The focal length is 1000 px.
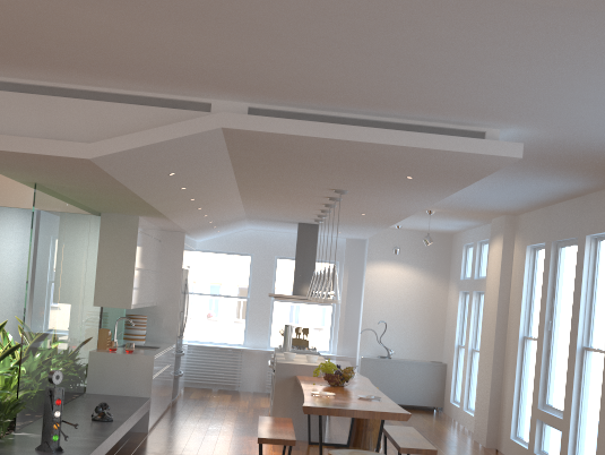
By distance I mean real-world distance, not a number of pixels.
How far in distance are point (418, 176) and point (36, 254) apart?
304 cm

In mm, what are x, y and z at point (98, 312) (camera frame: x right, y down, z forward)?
(-2218, 940, 11117)

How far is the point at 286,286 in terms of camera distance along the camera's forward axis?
16.0 meters

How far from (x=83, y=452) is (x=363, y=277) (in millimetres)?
8962

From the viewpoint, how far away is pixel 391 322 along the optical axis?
15308 mm

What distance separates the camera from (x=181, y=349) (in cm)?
1385

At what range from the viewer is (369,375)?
48.6ft

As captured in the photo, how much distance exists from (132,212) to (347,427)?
4.02 m

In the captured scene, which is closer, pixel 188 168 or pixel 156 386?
pixel 188 168

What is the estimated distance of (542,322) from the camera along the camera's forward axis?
9963 millimetres

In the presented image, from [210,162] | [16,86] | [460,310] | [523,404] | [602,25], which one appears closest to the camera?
[602,25]

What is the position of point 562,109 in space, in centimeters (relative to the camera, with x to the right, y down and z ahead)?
(140, -64, 537)

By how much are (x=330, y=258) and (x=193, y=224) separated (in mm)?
4067

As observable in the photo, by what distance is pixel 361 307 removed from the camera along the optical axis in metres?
15.5

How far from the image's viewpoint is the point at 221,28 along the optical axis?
4.43m

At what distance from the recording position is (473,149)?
600cm

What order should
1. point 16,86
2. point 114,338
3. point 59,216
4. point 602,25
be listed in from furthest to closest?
point 114,338
point 59,216
point 16,86
point 602,25

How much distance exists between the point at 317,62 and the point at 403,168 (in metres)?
2.21

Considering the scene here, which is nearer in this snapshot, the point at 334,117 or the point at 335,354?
the point at 334,117

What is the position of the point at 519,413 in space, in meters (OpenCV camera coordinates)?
(2.37, 2.03, 10.72)

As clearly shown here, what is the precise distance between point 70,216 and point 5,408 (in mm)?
2321

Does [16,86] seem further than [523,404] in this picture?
No

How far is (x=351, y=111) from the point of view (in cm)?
604
